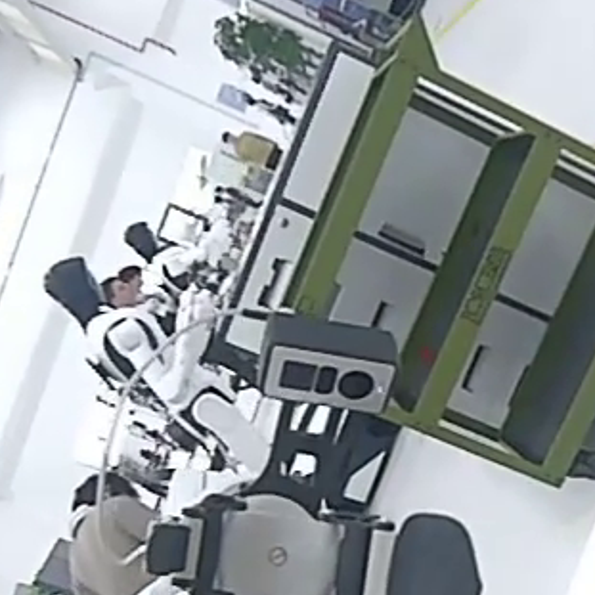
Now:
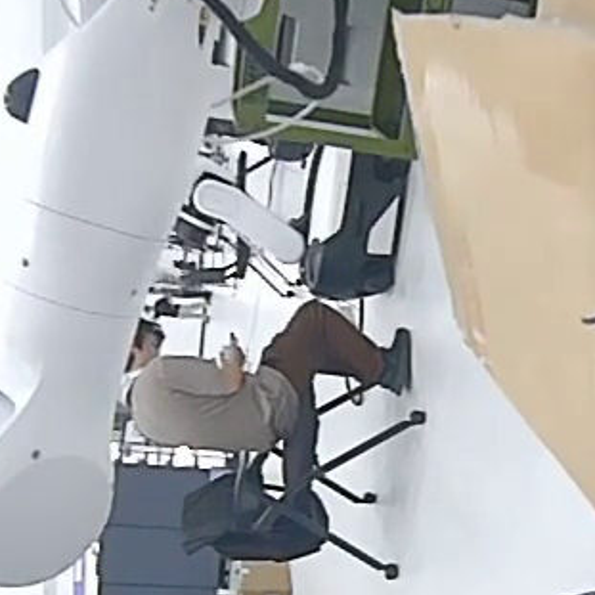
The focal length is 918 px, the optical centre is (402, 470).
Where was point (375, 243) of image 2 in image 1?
[353, 489]
